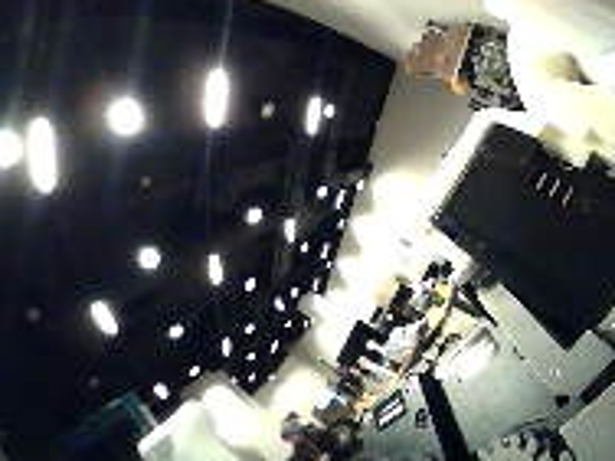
What is the distance between the camera and pixel (439,106)? Answer in a sentence.
It's about 4.65 m away.

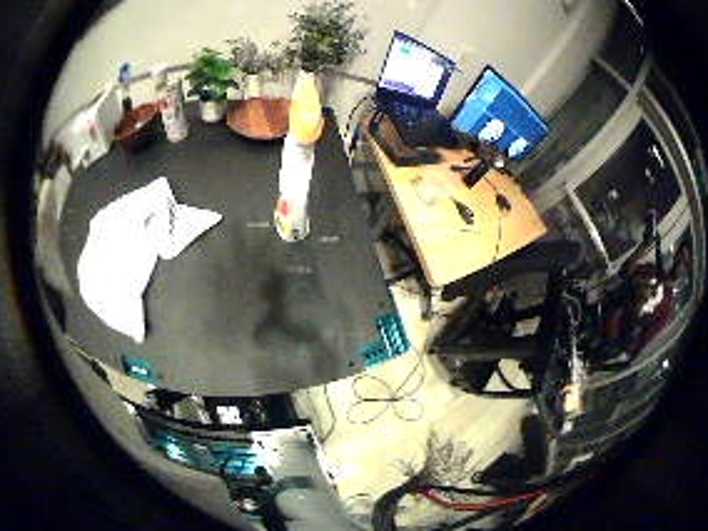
What is the distance between the camera and pixel (335,63)? Answer in a sentence.
It's about 0.35 m away.

